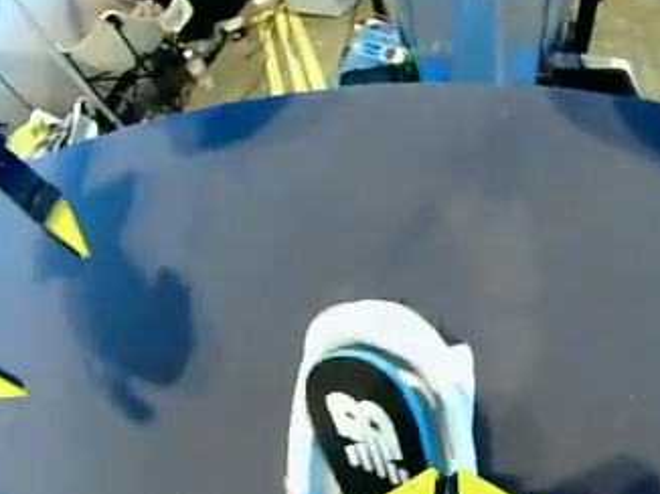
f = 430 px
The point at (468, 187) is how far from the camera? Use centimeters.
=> It's 32.2 centimeters away.
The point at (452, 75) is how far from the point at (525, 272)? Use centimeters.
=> Looks like 56.1 centimeters.
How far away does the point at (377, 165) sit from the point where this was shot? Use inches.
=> Maybe 14.2 inches.
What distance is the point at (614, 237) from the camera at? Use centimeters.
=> 26.5 centimeters.
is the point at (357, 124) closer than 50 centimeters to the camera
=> Yes
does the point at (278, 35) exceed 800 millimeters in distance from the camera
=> Yes
